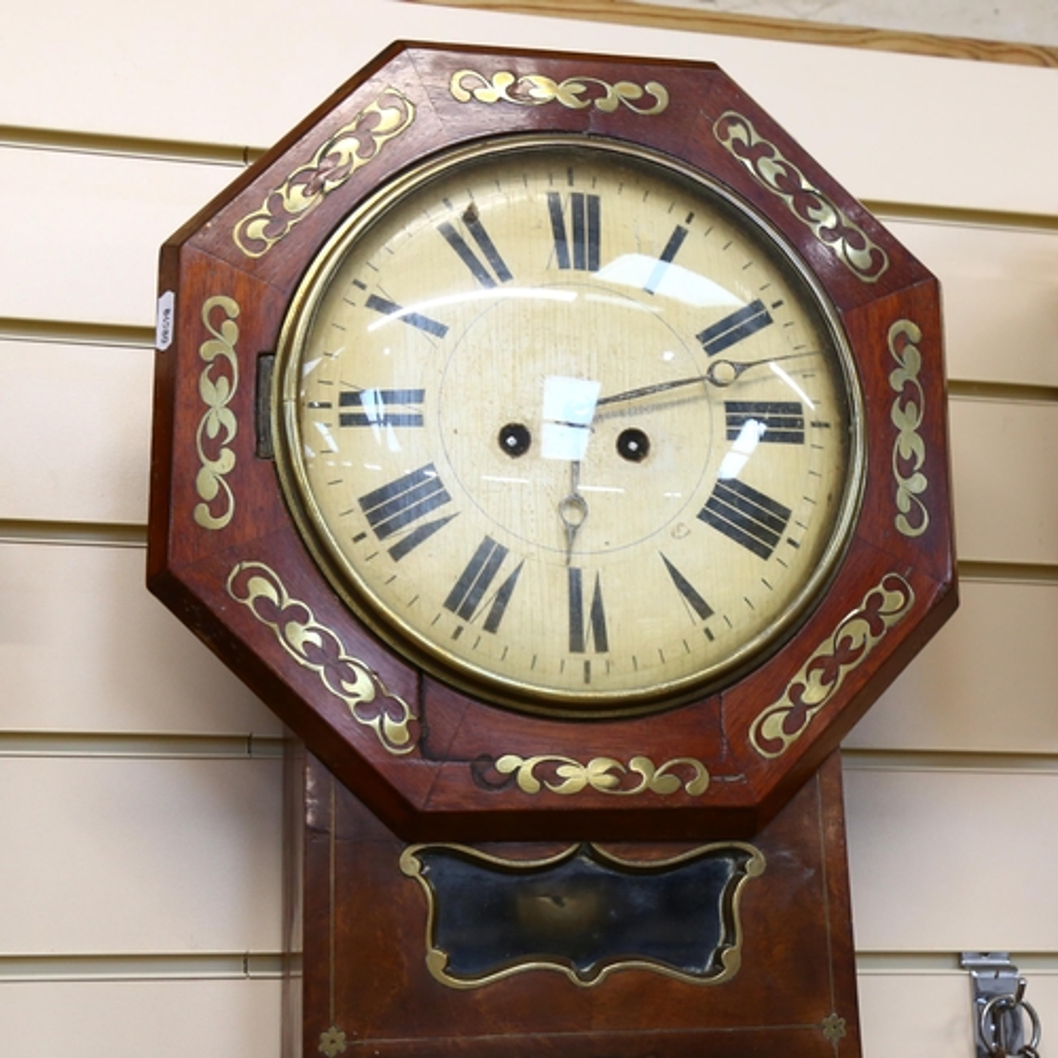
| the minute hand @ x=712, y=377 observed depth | 1.31 meters |
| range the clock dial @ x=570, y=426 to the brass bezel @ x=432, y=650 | 0.14 meters |
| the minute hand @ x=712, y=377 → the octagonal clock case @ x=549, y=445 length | 0.10 meters |
